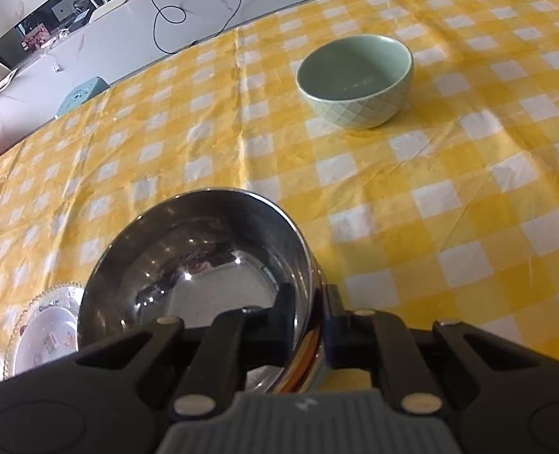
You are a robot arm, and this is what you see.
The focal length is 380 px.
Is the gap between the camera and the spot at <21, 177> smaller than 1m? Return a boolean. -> true
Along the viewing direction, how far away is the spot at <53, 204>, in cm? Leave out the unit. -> 44.6
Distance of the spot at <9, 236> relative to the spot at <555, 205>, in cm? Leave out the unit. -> 62.6
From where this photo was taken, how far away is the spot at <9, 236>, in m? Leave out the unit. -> 0.453
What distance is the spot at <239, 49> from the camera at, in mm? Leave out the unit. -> 492
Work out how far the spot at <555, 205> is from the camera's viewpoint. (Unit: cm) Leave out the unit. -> 22.8
